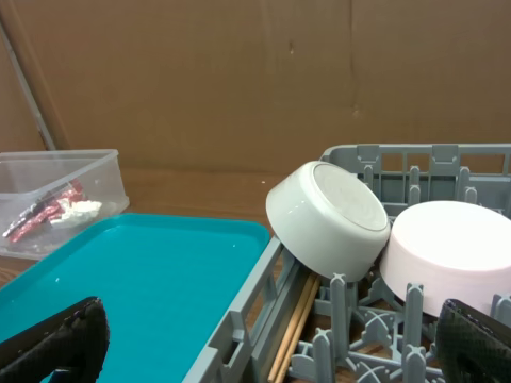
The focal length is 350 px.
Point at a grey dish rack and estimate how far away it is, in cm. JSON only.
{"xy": [236, 355], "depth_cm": 21.2}
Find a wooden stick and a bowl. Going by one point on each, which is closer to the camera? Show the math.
Wooden stick: pixel (298, 310), depth: about 30.3 cm
Bowl: pixel (327, 214), depth: about 26.7 cm
Comparison: 26.7 < 30.3
Closer to the camera: bowl
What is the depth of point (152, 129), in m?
0.777
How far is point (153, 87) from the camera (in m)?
0.724
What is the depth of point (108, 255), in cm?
48.3
